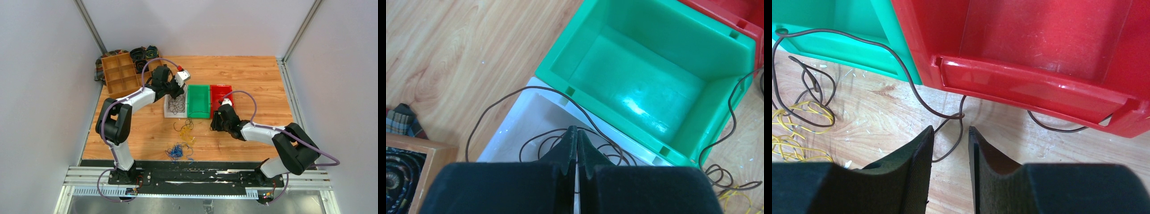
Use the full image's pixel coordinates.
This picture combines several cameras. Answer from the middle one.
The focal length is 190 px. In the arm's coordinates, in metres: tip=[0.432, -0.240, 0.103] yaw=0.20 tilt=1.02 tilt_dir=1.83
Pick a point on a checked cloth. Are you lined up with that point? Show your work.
Checked cloth: pixel (402, 118)
Spot straight below the gripper: (584, 134)
Gap right in the picture ≈ -0.227 m
Gap up in the picture ≈ 0.016 m
Picture right, in the arm's axes = (cos(yaw), sin(yaw)) = (cos(0.20), sin(0.20)) = (0.980, 0.199)
Picture up, in the arm's axes = (-sin(yaw), cos(yaw)) = (-0.199, 0.980)
Move = gap right × picture right + gap up × picture up = -0.227 × (0.980, 0.199) + 0.016 × (-0.199, 0.980) = (-0.226, -0.029) m
Target = tip + move = (0.432, -0.240) + (-0.226, -0.029) = (0.206, -0.269) m
Distance to move = √((-0.226)² + (-0.029)²) = 0.228 m
Lined up (within 0.02 m)? 0.228 ≥ 0.02, so no
